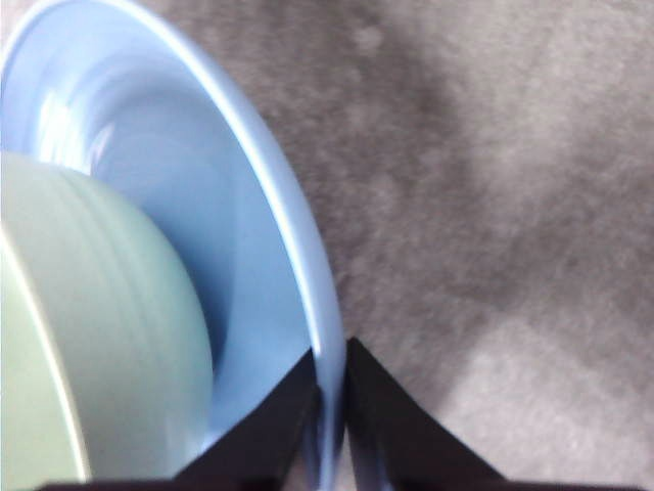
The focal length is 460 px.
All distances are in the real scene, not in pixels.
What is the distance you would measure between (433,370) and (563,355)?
35mm

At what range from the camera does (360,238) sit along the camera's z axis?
0.139 meters

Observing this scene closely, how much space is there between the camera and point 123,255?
4.49 inches

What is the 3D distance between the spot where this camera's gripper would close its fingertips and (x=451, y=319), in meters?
0.032

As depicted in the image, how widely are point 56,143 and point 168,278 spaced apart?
0.333ft

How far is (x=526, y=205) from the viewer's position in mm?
112

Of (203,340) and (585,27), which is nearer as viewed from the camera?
(585,27)

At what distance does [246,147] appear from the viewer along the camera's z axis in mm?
96

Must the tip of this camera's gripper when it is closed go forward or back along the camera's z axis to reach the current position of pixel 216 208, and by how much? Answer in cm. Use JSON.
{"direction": "forward", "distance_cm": 2.4}

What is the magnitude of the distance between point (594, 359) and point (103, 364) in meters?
0.110

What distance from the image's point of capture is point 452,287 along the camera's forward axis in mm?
126

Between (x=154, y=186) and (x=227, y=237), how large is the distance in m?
0.041

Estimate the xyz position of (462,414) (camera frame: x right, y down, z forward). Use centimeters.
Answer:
(3.6, 4.8, 13.0)

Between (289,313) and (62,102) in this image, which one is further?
(62,102)

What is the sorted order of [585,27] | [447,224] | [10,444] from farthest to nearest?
[10,444] → [447,224] → [585,27]

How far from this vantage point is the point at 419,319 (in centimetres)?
13.2

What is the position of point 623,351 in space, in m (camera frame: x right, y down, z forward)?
(0.066, 0.024, 0.105)

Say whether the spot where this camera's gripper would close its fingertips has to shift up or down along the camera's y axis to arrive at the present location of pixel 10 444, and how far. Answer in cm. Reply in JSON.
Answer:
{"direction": "down", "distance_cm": 4.6}

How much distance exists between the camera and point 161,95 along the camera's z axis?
15.0 cm

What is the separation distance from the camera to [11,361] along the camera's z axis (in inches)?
7.15

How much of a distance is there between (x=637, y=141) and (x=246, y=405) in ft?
0.426

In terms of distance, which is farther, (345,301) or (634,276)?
(345,301)

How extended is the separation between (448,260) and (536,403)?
4.2cm

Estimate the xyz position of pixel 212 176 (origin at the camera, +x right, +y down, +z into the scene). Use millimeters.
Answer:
(-39, -21, 145)

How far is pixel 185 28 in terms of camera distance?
17.0cm

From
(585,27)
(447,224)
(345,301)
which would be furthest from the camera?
(345,301)

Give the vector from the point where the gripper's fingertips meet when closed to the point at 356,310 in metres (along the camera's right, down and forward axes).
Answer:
(0.006, -0.009, 0.021)
